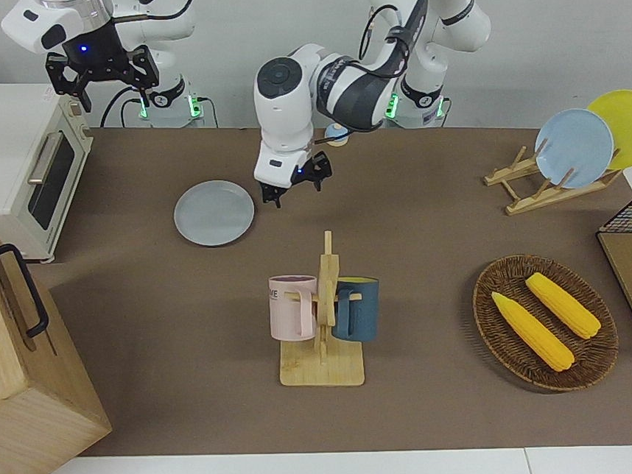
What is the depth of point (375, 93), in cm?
68.5
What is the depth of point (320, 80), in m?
0.71
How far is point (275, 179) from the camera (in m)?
0.76
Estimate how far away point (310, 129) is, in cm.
76.1
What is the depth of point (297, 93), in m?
0.67
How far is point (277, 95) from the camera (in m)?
0.66
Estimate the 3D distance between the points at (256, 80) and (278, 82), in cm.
3.6
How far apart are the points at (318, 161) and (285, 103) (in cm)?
23.7
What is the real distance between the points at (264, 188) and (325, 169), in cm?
13.1
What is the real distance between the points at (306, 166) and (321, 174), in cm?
10.0
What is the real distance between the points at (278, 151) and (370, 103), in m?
0.17
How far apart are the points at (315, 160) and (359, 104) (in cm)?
22.0
